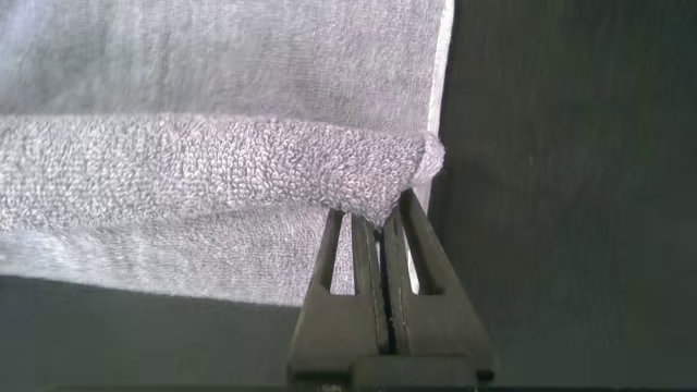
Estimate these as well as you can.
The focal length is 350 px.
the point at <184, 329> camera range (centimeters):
21.2
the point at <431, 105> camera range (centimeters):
18.1
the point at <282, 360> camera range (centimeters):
20.7
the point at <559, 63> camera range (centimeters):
17.3
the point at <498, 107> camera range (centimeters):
17.9
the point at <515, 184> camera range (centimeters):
18.4
